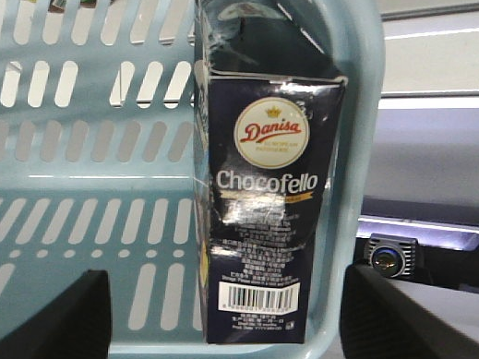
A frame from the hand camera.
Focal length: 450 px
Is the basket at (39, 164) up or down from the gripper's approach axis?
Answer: down
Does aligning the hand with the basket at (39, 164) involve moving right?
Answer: no
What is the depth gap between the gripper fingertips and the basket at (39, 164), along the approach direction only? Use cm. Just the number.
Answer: 21.1
